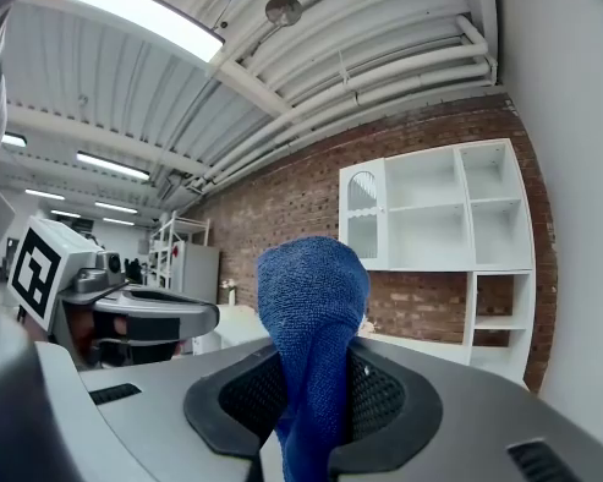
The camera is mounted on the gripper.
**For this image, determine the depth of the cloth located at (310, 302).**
89 millimetres from the camera.

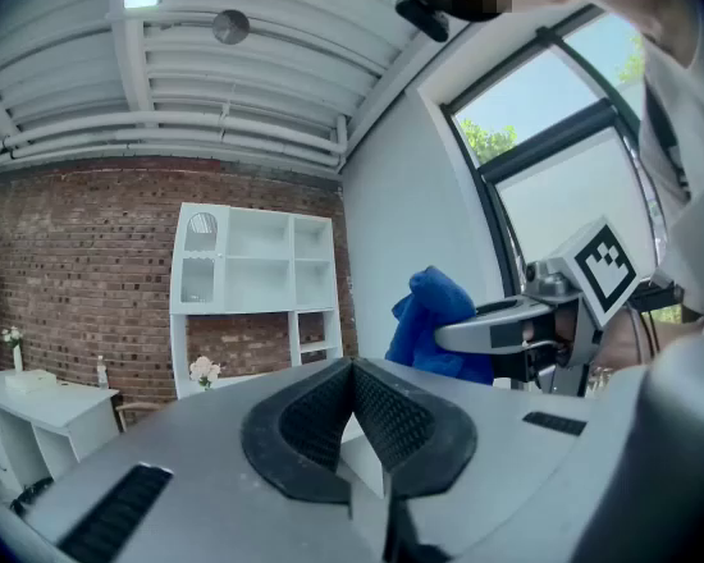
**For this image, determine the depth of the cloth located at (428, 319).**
173 millimetres from the camera.

